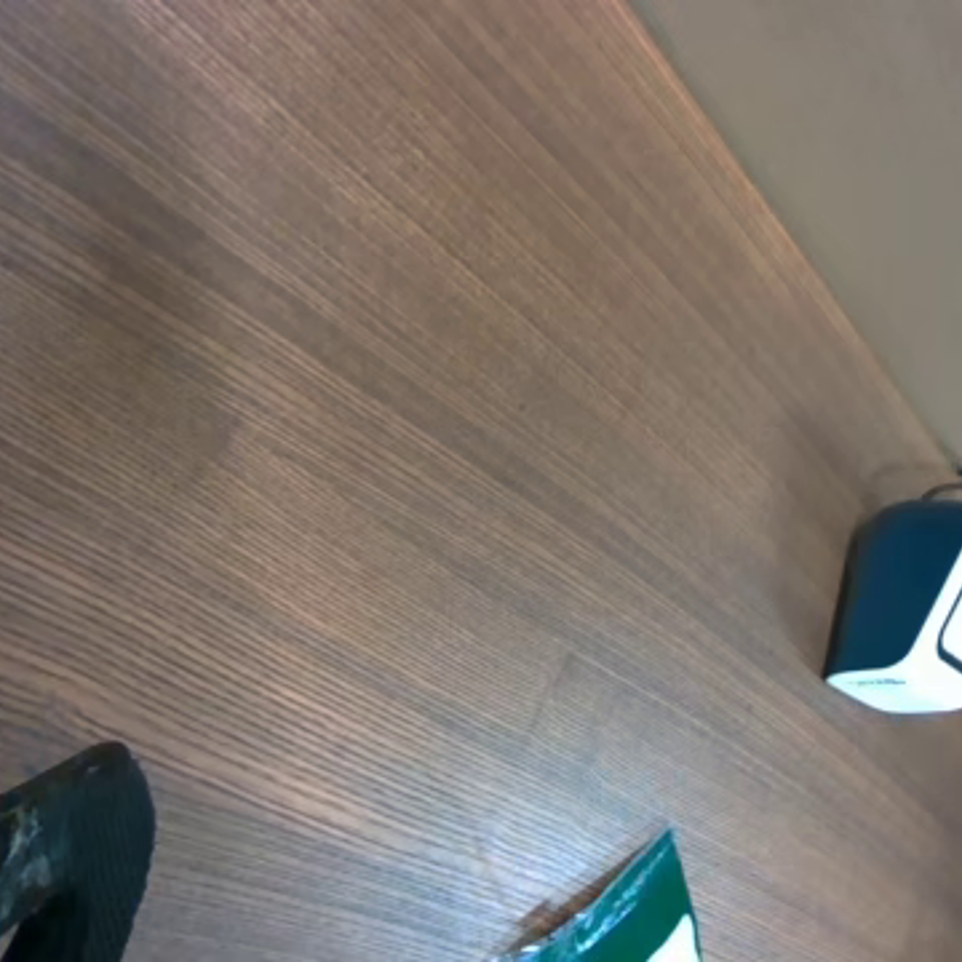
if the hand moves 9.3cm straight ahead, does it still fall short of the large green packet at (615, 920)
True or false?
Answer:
True
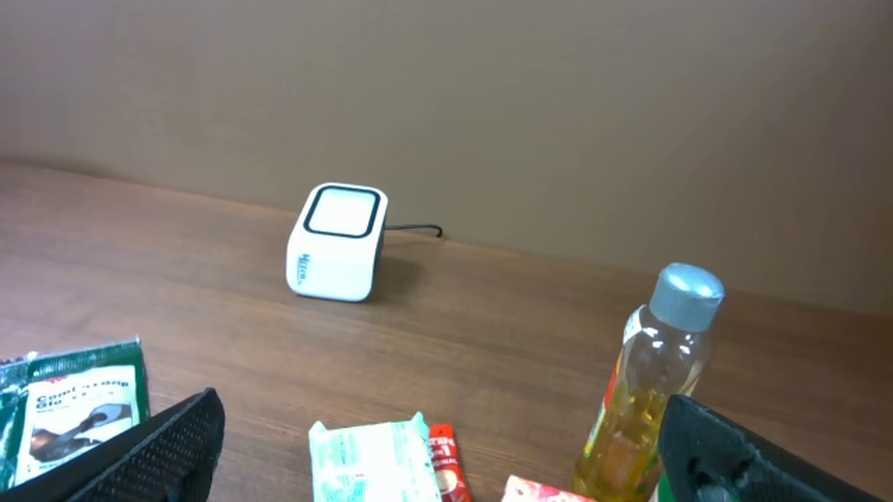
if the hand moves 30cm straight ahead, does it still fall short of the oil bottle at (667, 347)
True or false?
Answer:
False
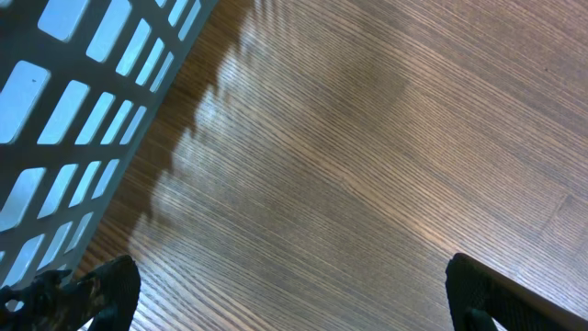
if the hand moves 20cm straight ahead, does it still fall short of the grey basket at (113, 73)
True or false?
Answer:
False
